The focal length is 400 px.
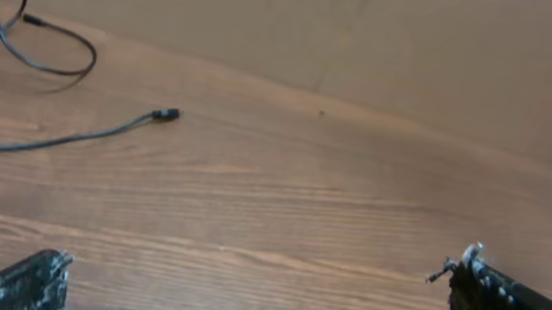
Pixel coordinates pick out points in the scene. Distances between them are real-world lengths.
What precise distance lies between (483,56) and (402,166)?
0.290 metres

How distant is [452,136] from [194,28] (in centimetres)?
57.0

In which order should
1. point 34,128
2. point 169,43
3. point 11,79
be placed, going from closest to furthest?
point 34,128 → point 11,79 → point 169,43

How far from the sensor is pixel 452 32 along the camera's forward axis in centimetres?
70.8

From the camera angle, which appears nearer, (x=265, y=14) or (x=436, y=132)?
(x=265, y=14)

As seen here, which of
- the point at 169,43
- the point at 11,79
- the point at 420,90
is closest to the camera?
the point at 11,79

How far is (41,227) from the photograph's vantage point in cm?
33.2

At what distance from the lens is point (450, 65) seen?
0.755 m

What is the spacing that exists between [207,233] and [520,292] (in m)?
0.347

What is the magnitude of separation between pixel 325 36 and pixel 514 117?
0.485 meters

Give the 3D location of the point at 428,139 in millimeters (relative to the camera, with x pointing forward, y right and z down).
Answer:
(788, 298, -32)

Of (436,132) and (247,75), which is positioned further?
(436,132)

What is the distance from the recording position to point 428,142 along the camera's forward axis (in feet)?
2.552

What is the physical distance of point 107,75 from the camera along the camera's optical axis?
521 mm

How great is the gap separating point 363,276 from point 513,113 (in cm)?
62.6

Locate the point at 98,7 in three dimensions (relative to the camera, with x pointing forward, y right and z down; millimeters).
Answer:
(585, -270, -224)

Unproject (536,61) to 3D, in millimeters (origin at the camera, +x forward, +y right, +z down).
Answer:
(779, 509, -183)

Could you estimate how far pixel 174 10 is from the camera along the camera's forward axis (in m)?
0.606

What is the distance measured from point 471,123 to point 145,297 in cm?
77.0

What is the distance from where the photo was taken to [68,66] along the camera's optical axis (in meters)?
0.501

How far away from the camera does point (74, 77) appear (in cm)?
49.0

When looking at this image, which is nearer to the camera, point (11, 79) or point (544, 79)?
point (11, 79)

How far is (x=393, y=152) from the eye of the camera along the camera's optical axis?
688 millimetres
